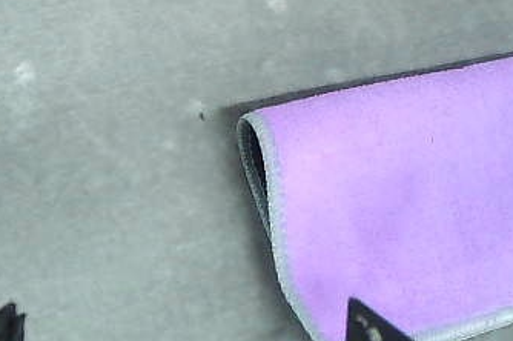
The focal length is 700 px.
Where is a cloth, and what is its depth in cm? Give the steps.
Pixel: (476, 197)
Edges: (442, 71), (501, 325)
Apparent size = √((501 - 442)² + (325 - 71)²) = 261 px
Real size ≈ 12.1 cm
Distance = focal length × real size / apparent size = 700 × 12.1 / 261 = 32.5 cm
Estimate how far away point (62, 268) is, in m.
0.289
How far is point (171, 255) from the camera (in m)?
0.302
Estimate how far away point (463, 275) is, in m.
0.324
